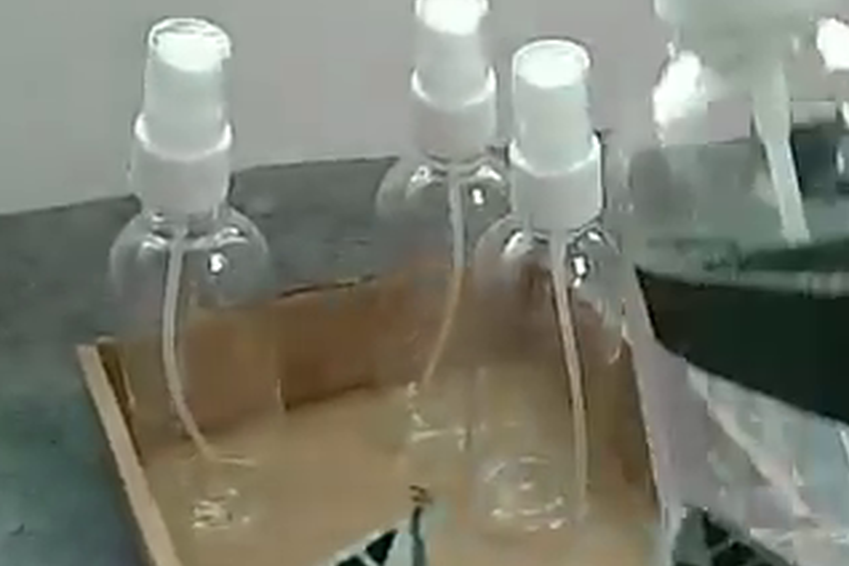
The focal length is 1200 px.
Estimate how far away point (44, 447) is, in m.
0.366
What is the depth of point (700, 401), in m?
0.160
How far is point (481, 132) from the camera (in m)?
0.312
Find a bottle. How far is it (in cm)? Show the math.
Position in the image: (188, 265)
Opposite edges: (112, 292), (269, 262)
Apparent span = √((269 − 112)² + (292 − 262)²) = 160 px
Real span ≈ 3.9 cm
Distance from the camera = focal length × real span / apparent span = 1200 × 3.9 / 160 = 29.2 cm
